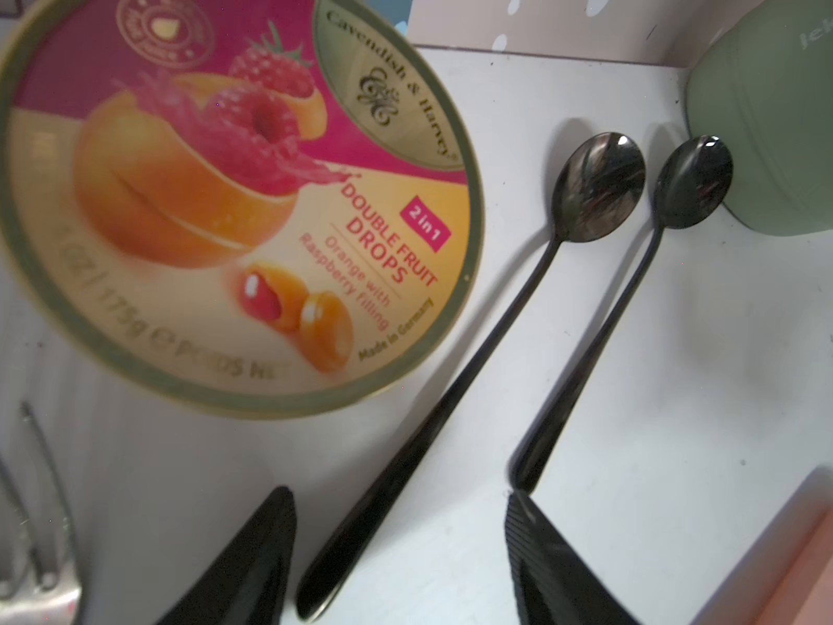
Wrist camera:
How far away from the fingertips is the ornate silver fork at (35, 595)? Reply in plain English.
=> The Euclidean distance from the gripper fingertips to the ornate silver fork at (35, 595) is 8.3 centimetres.
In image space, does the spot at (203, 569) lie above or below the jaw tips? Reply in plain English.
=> The spot at (203, 569) appears below the jaw tips in the camera image.
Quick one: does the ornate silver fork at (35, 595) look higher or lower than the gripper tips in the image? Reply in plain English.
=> The ornate silver fork at (35, 595) is lower in the image.
